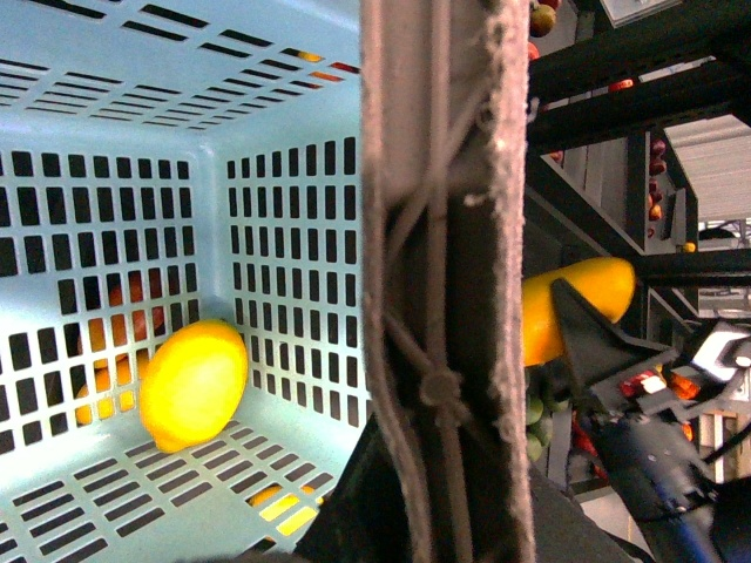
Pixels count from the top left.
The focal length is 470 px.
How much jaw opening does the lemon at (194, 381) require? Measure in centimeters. 8.5 cm.
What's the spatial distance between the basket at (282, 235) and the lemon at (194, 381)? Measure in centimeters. 10.8 cm.
